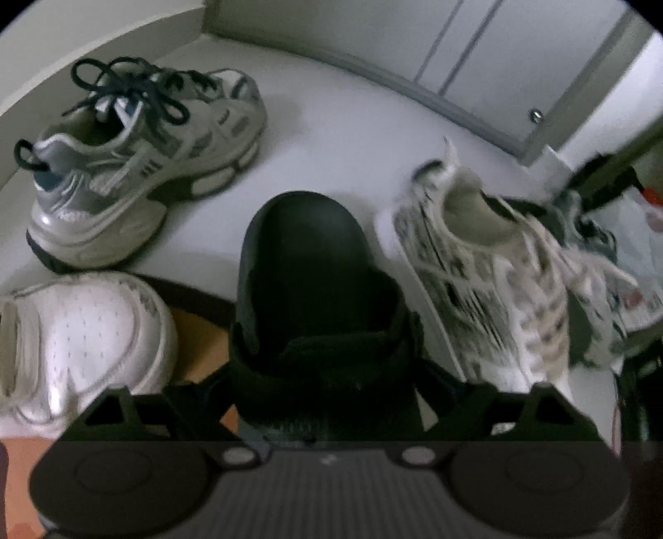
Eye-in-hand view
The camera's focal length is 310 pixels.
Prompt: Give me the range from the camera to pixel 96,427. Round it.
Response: I'd say 6cm.

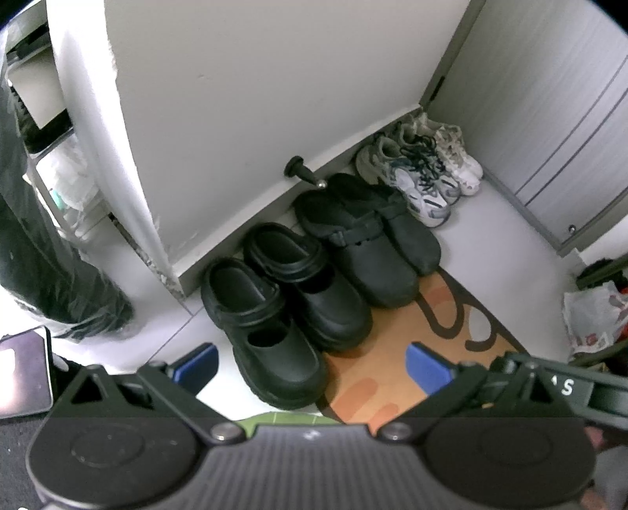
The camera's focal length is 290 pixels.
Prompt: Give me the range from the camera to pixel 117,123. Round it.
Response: I'd say 18cm.

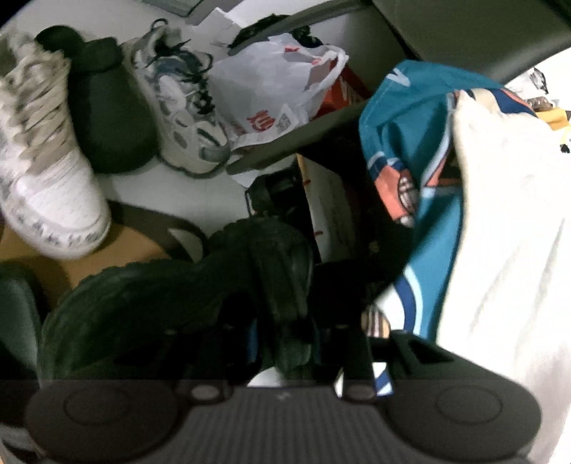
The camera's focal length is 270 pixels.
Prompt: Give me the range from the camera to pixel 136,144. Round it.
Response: I'd say 26cm.

